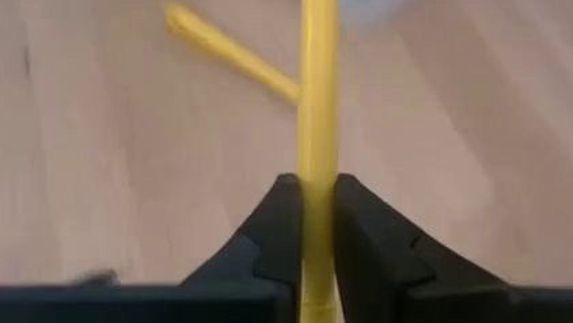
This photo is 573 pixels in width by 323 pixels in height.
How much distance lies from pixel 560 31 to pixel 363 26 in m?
0.124

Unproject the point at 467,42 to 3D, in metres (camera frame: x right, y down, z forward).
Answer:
(0.115, -0.076, 0.278)

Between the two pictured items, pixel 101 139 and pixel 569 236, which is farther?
pixel 101 139

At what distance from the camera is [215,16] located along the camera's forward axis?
0.293m

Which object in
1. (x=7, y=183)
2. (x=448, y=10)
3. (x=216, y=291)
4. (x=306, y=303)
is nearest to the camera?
(x=216, y=291)

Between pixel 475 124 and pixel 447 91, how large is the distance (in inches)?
1.01

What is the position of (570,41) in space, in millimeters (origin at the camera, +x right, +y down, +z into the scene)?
(178, -75, 275)

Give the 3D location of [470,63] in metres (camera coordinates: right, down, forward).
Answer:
(0.114, -0.061, 0.272)

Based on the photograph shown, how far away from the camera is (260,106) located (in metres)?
0.267

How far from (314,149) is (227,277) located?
4.8 cm

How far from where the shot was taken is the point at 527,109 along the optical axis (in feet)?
0.850

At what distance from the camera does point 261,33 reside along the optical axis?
11.27 inches

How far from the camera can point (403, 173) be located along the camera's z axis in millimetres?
248

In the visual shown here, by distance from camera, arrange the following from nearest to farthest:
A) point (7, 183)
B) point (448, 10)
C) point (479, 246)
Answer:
1. point (479, 246)
2. point (7, 183)
3. point (448, 10)

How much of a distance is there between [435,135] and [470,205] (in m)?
0.044

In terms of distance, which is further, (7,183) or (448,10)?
(448,10)

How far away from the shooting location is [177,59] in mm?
282

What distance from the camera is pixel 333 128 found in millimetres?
105

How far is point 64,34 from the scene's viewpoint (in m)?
0.293

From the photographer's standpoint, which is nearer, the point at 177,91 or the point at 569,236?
the point at 569,236

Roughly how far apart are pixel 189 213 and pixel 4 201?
110mm

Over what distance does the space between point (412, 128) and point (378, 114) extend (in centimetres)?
2.1

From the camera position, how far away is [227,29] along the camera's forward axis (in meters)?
0.289
